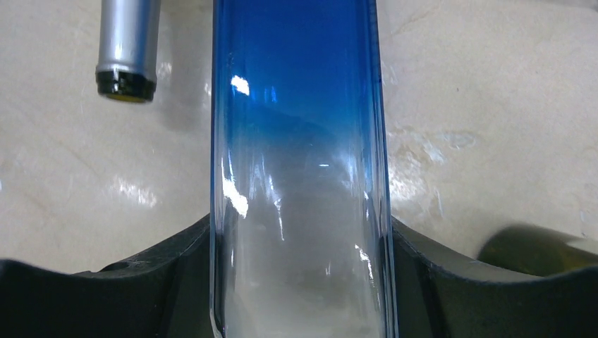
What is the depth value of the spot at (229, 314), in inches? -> Looks like 4.0 in.
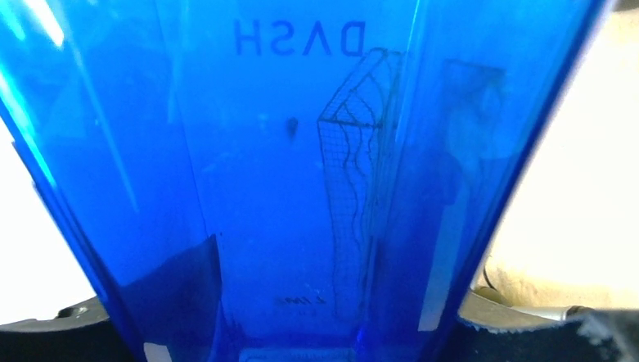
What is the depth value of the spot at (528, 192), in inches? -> Looks like 14.7 in.
